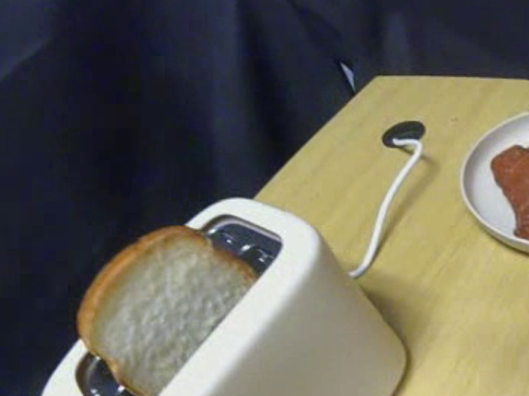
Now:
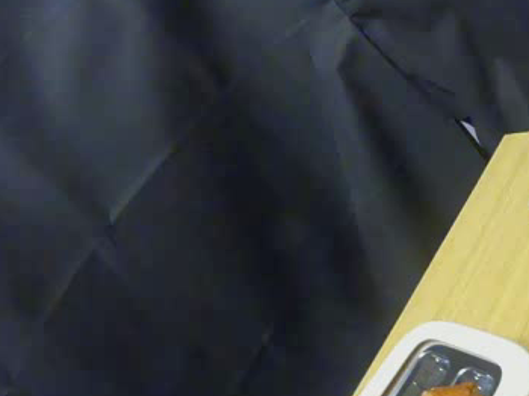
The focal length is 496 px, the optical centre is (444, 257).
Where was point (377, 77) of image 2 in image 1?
[269, 5]
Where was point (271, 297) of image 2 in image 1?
[107, 211]
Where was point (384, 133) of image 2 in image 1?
[259, 63]
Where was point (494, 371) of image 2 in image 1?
[276, 247]
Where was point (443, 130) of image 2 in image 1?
[319, 66]
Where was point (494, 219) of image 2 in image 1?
[342, 148]
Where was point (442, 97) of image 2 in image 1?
[327, 35]
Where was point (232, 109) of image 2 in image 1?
[120, 14]
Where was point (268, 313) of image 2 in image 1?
[101, 228]
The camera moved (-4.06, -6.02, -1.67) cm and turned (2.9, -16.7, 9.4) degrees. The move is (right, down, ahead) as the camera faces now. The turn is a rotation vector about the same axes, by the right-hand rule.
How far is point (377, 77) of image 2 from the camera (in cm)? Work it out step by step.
Match in image 1: (269, 5)
Lens distortion: too large to triangulate
Depth ≈ 93.9 cm
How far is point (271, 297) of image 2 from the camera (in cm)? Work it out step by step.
Match in image 1: (107, 211)
Lens distortion: too large to triangulate
Depth ≈ 90.6 cm
